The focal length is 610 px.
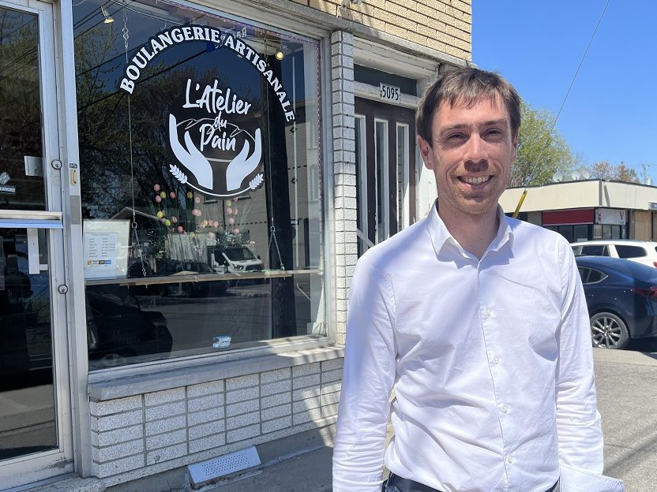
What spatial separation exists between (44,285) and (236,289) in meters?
1.52

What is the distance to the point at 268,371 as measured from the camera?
4749 mm

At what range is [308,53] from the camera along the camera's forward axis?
5441 mm

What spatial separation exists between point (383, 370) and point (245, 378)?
121 inches

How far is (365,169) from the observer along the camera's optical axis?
6262 mm

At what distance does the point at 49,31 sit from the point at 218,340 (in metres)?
2.45

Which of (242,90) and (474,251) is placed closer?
(474,251)

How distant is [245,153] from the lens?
515 cm

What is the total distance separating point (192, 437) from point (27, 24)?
9.55 feet

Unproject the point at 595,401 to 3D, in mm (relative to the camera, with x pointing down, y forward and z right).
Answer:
(470, 1789, 802)

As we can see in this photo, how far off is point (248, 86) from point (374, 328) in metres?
3.83

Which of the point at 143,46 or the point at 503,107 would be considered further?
the point at 143,46

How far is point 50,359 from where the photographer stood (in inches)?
156

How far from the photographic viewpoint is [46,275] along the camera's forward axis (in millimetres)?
3936

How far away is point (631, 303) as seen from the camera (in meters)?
9.21

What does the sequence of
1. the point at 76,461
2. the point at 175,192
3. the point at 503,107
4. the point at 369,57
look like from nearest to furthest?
1. the point at 503,107
2. the point at 76,461
3. the point at 175,192
4. the point at 369,57

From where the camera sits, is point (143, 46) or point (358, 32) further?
point (358, 32)

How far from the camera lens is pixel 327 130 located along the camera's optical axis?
546 centimetres

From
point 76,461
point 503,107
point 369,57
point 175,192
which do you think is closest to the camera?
point 503,107

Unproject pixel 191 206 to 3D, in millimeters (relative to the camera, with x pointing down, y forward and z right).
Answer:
(-301, 4792, -1048)

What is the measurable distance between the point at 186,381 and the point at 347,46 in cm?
315

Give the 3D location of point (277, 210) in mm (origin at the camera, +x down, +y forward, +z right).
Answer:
(-307, 5382, -440)

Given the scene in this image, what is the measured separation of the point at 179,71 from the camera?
4739 millimetres
